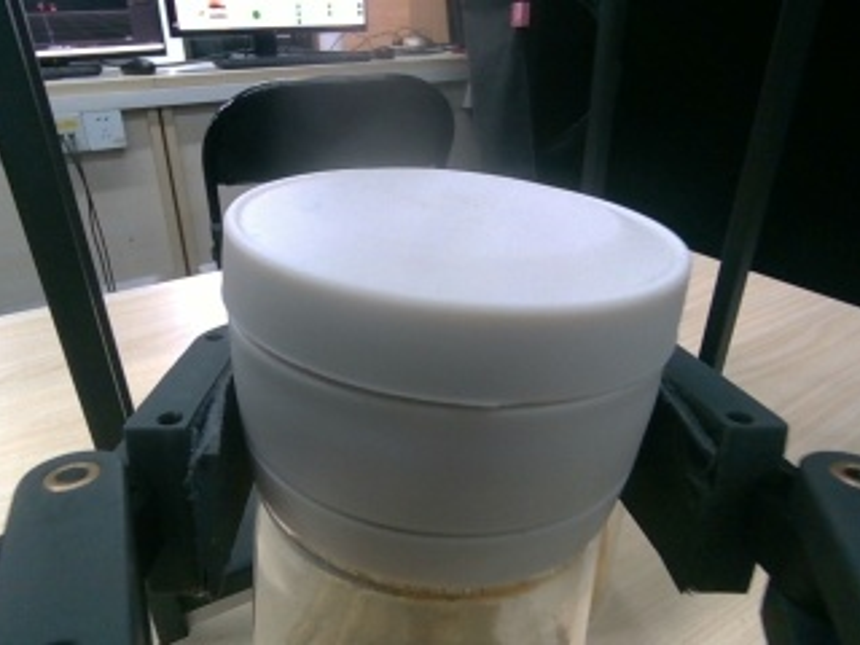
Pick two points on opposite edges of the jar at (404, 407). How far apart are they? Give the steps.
Real span ≈ 4.9 cm
Edges: (240, 407), (651, 407)
Span in pixels = 651 - 240 = 411 px
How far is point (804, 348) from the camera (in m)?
0.402
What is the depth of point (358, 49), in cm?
194.9
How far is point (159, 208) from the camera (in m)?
1.531
